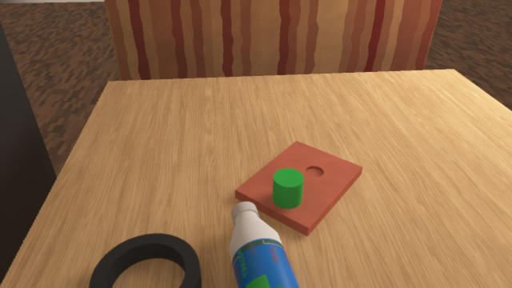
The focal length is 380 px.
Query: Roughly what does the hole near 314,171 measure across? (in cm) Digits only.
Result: 2.5
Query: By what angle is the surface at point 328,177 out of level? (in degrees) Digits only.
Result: 1
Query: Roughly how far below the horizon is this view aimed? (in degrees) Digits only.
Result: 34
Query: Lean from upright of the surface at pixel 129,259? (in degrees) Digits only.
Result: 0
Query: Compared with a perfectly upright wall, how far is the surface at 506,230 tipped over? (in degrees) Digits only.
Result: 90
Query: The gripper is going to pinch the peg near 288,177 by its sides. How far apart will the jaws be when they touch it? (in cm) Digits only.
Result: 3.7
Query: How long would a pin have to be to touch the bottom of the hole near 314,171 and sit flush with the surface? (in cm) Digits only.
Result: 0.5
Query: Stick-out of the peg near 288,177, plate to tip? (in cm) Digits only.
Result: 3.4
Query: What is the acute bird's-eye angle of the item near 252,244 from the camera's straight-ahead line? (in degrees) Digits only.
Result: 15
